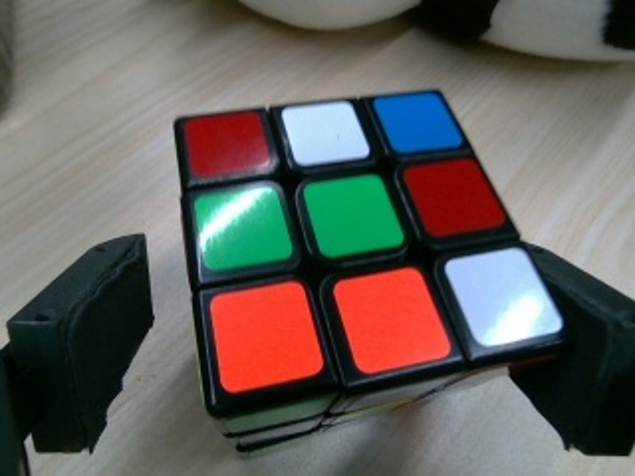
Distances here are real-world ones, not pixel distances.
pixel (108, 443) / pixel (52, 102) distance = 12.4 cm
pixel (108, 443)-pixel (262, 280) closer to camera = pixel (262, 280)
pixel (52, 102) camera distance = 15.2 cm
distance camera to pixel (477, 286) = 6.8 cm
camera-to-pixel (360, 189) distance = 7.2 cm
larger camera distance pixel (245, 356) or pixel (417, 427) = pixel (417, 427)
